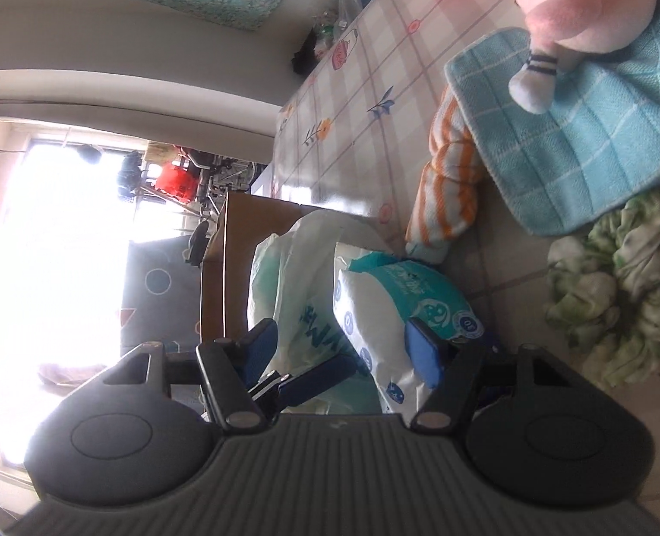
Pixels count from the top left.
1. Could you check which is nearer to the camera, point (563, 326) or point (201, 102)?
point (563, 326)
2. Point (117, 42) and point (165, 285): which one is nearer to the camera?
point (117, 42)
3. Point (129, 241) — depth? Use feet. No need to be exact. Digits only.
8
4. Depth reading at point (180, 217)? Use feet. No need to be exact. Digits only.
9
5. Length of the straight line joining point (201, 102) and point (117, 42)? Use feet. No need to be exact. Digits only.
2
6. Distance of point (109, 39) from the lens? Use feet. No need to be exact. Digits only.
4
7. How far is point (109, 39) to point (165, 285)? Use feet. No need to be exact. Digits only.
6
